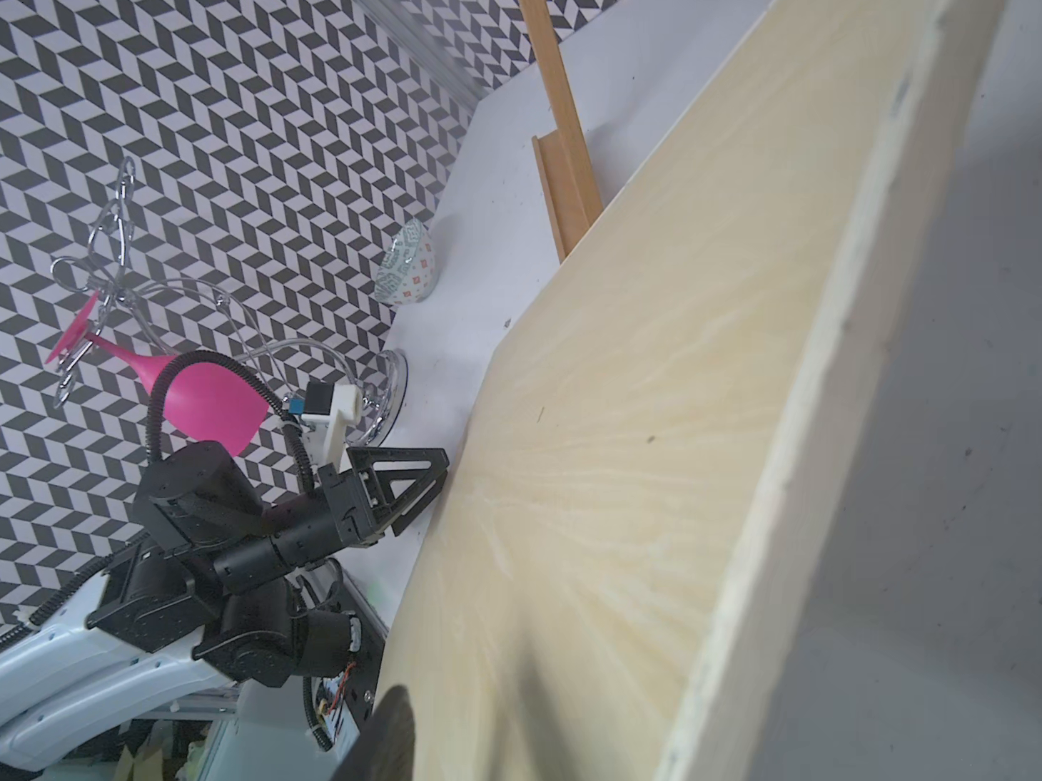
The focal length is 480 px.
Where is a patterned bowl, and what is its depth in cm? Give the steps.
Location: (404, 280)
Edges: (392, 304), (427, 233)
Apparent size = √((427 − 392)² + (304 − 233)²) = 79 px
Actual size ≈ 9.9 cm
Distance = focal length × actual size / apparent size = 480 × 9.9 / 79 = 60.2 cm
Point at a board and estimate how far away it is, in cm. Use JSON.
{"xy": [709, 349], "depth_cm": 6.7}
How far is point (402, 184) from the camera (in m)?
0.77
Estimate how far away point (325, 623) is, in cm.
43.8
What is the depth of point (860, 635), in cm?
19.8
